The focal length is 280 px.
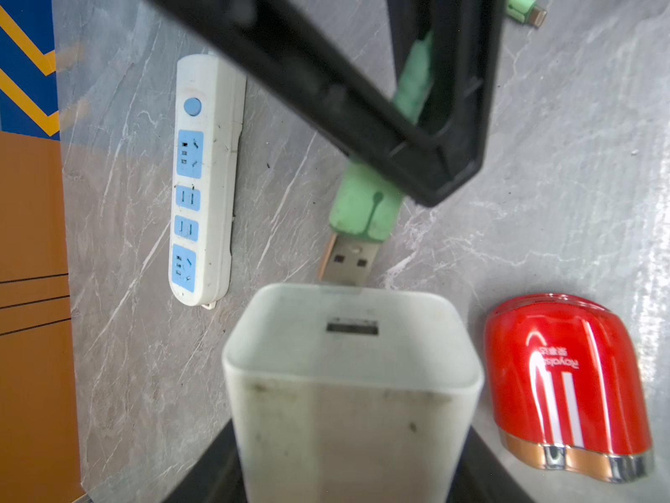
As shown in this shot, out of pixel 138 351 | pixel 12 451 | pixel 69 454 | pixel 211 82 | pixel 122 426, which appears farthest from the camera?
pixel 69 454

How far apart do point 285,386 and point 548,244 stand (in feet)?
0.472

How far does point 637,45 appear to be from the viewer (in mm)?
112

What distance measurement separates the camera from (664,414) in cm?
11.9

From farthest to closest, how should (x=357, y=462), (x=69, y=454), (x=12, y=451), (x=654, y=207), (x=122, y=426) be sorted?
(x=69, y=454), (x=12, y=451), (x=122, y=426), (x=654, y=207), (x=357, y=462)

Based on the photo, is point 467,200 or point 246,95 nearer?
point 467,200

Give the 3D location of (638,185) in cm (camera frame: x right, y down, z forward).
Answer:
(13.3, -2.7, 11.6)

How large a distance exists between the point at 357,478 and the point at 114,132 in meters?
0.436

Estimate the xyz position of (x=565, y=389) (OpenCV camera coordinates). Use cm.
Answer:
(9.4, 5.2, 11.1)

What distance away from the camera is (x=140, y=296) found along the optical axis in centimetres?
35.3

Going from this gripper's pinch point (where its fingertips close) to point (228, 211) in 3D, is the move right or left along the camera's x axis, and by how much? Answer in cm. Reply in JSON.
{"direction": "left", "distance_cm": 9.3}

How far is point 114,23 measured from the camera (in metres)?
0.329

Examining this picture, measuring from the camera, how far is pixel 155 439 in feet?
1.191

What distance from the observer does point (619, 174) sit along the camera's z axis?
119 mm

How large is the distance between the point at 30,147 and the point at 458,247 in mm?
613

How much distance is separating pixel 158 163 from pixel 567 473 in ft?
1.304

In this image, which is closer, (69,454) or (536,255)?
(536,255)

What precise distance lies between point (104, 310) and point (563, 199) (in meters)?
0.523

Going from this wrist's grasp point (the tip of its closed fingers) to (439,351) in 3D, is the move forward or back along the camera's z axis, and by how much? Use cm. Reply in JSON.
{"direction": "back", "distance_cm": 3.7}

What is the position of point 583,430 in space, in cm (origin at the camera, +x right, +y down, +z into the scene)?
(9.9, 6.7, 10.9)

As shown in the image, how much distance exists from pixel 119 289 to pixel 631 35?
1.654ft

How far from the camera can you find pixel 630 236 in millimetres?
119

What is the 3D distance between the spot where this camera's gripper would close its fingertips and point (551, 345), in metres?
0.089

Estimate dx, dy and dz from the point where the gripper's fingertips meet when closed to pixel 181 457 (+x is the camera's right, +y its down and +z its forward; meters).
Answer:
(-0.180, 0.173, 0.240)

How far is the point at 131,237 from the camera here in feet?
1.151

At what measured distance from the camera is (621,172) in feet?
0.390

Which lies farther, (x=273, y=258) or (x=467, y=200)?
(x=273, y=258)
